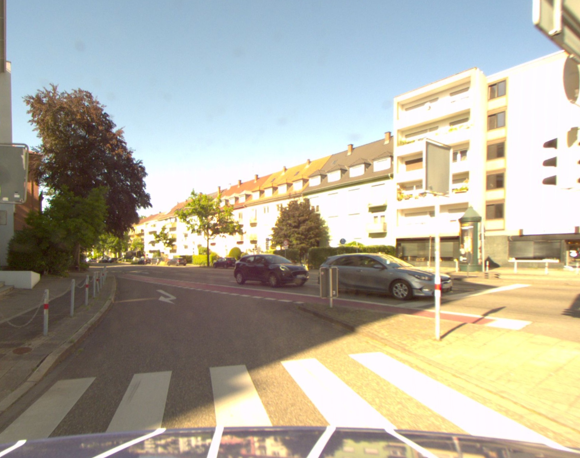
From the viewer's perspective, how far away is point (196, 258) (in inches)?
2187

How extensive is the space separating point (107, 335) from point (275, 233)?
3789cm

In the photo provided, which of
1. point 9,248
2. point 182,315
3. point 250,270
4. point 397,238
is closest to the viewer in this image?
point 182,315

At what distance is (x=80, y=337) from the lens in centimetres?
582

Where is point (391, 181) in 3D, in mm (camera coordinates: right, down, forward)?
(10457, -5018, 40032)

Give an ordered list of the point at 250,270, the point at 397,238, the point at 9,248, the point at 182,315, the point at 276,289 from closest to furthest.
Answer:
the point at 182,315 → the point at 276,289 → the point at 250,270 → the point at 9,248 → the point at 397,238

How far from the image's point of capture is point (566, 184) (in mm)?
5545

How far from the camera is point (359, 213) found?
4285 centimetres

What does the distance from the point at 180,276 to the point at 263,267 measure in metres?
11.5

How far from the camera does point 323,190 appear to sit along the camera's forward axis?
46743mm

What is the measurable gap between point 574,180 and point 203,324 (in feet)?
22.5

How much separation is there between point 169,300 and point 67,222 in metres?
13.9

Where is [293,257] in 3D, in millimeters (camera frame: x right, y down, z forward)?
(26, 3398, 39861)

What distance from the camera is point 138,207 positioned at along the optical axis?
3503cm

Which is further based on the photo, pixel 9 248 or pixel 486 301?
pixel 9 248

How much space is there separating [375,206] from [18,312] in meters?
37.6

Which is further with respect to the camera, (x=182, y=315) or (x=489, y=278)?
(x=489, y=278)

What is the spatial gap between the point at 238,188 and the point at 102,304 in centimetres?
5996

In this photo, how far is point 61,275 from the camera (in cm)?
2023

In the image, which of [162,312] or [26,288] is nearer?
[162,312]

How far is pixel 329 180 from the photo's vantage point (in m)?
46.9

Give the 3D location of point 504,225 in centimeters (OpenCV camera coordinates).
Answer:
(1895, -9, 3544)

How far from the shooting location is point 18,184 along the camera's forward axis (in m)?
3.83
